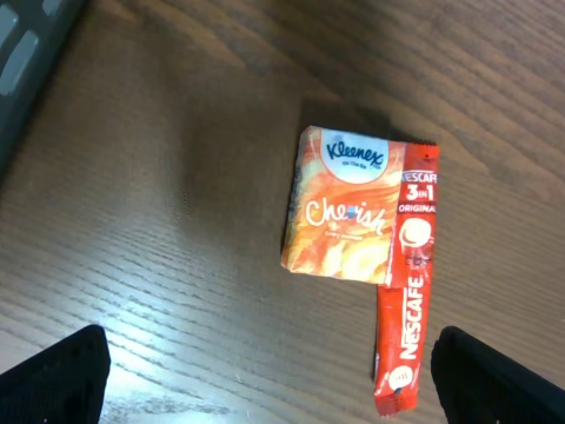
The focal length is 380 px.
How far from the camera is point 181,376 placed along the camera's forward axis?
21.0 centimetres

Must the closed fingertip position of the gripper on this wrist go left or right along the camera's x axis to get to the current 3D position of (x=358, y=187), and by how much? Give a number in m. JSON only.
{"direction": "right", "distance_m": 0.042}

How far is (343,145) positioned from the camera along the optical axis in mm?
190

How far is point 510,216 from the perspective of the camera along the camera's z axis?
24.3cm

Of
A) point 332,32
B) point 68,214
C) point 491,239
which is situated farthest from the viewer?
point 491,239

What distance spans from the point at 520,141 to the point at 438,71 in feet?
0.228

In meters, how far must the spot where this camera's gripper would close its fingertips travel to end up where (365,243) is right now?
0.111

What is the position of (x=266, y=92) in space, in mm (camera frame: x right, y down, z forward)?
(-9, -66, 212)

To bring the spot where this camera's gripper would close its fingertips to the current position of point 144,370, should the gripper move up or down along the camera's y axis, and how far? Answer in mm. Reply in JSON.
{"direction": "down", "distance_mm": 53}

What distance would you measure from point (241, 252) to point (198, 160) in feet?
0.183

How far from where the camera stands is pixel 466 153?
23.6 cm

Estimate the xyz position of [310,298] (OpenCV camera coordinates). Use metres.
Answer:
(0.016, 0.050, 0.221)

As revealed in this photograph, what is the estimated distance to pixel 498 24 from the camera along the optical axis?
23.6cm

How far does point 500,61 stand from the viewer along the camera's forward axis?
237 millimetres

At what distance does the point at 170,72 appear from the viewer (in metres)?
0.202

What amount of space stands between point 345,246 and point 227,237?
6.5 cm

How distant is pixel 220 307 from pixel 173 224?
5.3 centimetres

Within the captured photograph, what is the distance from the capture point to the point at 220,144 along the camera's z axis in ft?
0.684

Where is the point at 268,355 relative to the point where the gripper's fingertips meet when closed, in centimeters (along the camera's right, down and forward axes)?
(-0.3, 4.8, 12.3)

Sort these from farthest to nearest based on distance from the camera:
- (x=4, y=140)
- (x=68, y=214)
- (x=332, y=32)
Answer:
(x=332, y=32)
(x=68, y=214)
(x=4, y=140)

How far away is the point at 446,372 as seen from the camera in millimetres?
91

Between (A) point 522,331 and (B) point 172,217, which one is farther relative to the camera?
(A) point 522,331

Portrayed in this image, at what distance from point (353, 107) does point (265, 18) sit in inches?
2.75

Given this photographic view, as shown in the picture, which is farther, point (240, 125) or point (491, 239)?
point (491, 239)

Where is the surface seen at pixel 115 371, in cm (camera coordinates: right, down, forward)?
(-9.0, 8.7, 20.3)

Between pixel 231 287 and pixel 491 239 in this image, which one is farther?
pixel 491 239

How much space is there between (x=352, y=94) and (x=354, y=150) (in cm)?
4.8
